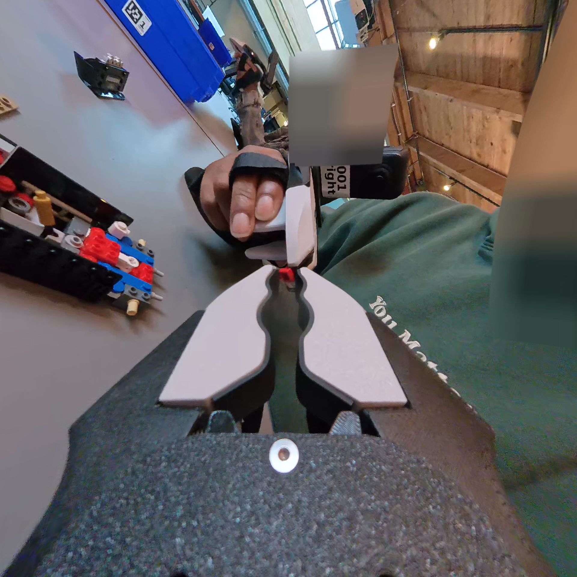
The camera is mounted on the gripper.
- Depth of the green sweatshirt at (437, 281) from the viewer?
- 10.0 inches
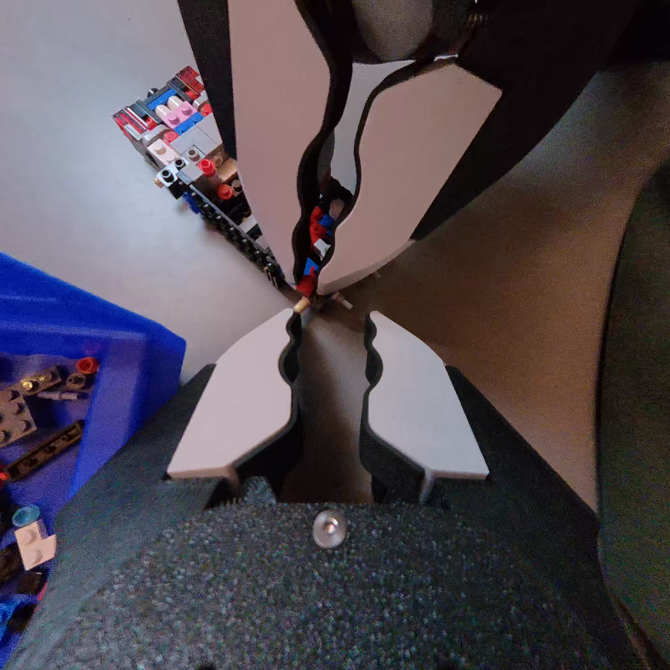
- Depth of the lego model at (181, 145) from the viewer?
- 5.4 inches
